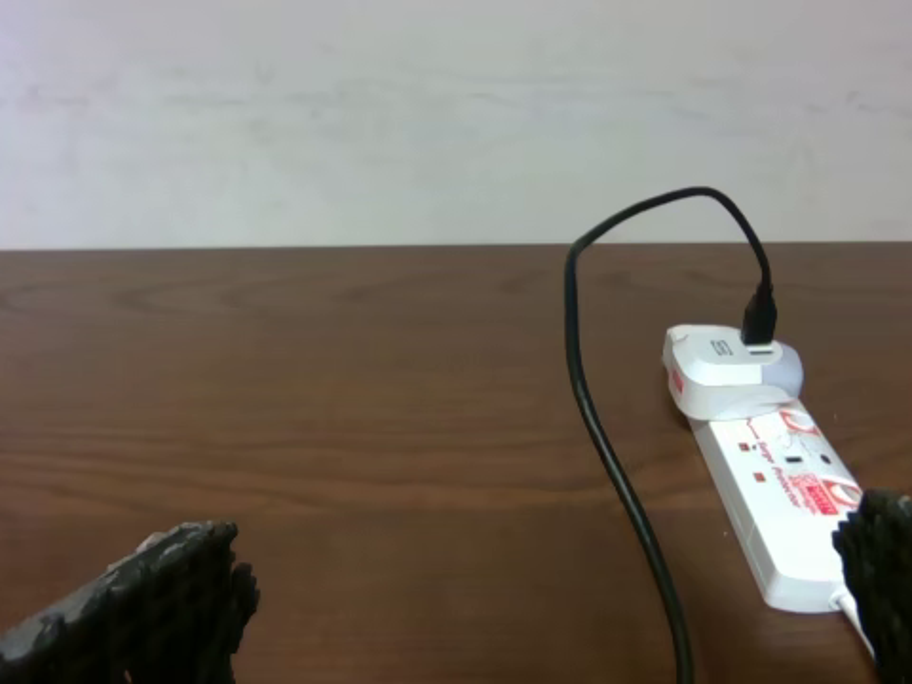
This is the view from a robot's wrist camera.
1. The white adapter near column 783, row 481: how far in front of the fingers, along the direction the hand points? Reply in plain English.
About 17.6cm.
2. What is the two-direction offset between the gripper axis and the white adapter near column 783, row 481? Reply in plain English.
It's 12.9cm right and 11.8cm down in the gripper's frame.
